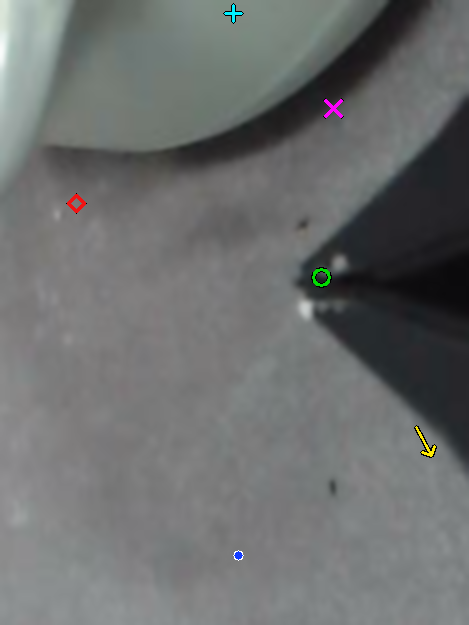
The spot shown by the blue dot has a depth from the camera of three hundred forty-two millimetres.
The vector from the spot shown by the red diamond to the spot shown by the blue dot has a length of one hundred forty-three millimetres.
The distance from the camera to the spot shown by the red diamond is four hundred five millimetres.
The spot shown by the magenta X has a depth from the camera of two hundred ninety-nine millimetres.
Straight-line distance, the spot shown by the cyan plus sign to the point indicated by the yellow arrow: one hundred nineteen millimetres.
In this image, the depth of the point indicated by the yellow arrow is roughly two hundred eighty millimetres.
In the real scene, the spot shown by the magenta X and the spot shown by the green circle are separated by one hundred eighty-two millimetres, point to point.
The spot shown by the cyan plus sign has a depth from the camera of two hundred thirty-three millimetres.
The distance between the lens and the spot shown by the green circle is one hundred twenty-six millimetres.
